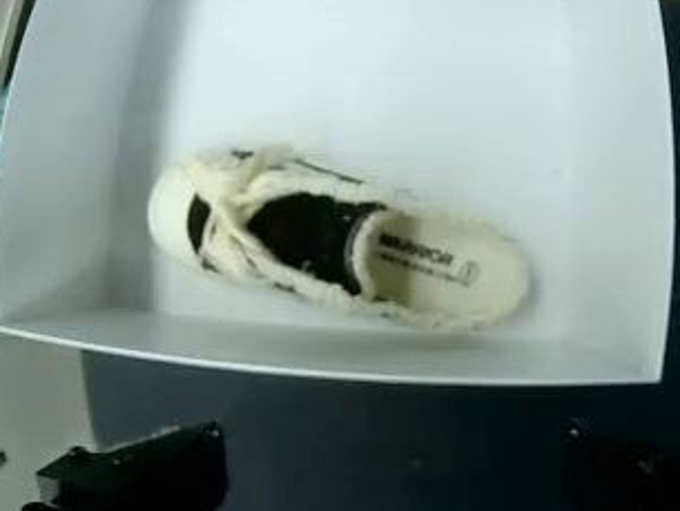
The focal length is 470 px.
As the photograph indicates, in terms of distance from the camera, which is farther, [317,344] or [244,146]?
[244,146]

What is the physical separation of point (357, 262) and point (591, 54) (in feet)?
0.748

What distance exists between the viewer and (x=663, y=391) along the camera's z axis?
1.046 feet

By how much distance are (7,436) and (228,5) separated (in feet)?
2.403

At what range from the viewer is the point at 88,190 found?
328 mm

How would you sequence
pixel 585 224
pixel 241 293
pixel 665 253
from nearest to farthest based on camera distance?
pixel 665 253 → pixel 585 224 → pixel 241 293

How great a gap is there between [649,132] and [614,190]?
53 mm

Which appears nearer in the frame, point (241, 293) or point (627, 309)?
point (627, 309)

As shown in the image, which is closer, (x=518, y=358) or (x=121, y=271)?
(x=518, y=358)

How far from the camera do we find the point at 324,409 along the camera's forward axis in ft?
1.133

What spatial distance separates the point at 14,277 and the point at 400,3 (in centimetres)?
34.7

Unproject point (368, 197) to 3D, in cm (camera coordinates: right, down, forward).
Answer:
(1.7, -3.4, 28.0)

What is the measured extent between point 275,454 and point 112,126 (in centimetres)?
29.6

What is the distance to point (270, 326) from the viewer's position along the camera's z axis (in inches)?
13.60

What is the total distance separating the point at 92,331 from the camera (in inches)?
10.08

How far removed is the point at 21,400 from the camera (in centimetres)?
59.6

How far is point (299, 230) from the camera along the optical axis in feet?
0.961

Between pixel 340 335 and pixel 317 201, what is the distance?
92 millimetres

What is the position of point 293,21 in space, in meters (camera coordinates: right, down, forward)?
(-0.042, -0.191, 0.352)

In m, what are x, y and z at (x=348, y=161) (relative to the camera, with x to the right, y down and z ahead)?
(0.006, -0.069, 0.345)

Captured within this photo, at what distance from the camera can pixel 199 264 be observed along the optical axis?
0.312m

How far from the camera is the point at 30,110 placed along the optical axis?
24.7 cm

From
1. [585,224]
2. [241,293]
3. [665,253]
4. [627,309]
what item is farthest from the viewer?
[241,293]
